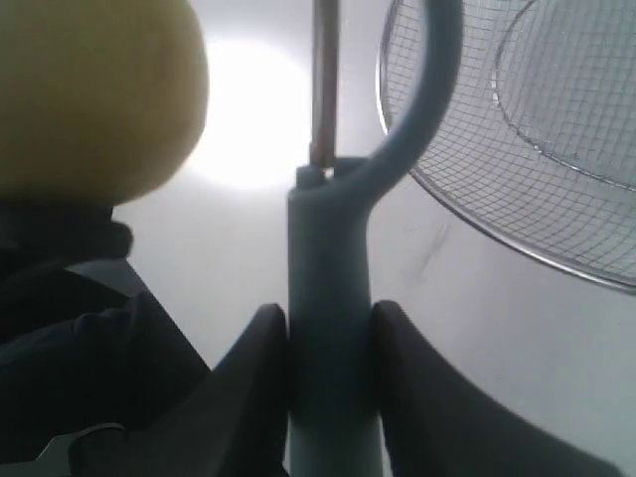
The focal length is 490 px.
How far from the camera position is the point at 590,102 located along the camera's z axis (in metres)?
0.268

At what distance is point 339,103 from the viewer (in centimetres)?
42.7

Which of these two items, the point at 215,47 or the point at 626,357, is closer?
the point at 626,357

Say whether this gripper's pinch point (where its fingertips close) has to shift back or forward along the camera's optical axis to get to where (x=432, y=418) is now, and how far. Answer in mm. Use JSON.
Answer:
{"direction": "back", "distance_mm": 52}

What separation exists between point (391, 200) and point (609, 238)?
0.163 meters

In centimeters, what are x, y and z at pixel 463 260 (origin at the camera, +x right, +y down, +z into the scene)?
(9.5, 2.8, 31.7)

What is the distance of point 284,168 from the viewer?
1.581 feet

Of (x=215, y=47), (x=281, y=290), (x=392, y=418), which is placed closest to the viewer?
(x=392, y=418)

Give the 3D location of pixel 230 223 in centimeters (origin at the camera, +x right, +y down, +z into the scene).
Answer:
(-9.8, 0.7, 55.5)

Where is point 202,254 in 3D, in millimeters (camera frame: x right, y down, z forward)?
(-141, 46, 602)

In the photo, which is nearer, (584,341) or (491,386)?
(584,341)

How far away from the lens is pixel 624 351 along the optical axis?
244mm

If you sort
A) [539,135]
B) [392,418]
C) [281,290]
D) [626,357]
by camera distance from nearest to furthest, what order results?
[392,418] → [626,357] → [539,135] → [281,290]

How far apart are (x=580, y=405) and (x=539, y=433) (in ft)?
0.764

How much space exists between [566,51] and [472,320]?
167mm

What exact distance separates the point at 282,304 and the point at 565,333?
260 mm

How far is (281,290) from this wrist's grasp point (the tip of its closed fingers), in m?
0.351

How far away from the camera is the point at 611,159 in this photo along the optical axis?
25.6cm

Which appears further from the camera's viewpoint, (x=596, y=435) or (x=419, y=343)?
(x=596, y=435)

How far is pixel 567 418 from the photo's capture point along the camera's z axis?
0.854 feet

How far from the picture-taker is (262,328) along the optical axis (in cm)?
10.6

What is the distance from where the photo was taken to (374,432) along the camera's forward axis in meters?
0.106

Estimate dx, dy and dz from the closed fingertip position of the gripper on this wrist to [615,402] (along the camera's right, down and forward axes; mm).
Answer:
(146, 58, 125)

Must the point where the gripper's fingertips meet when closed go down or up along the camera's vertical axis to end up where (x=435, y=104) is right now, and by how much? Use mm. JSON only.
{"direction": "up", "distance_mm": 58}

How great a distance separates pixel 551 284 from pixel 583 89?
10.9cm

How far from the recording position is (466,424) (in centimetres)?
6.6

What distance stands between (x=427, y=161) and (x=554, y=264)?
10.6 cm
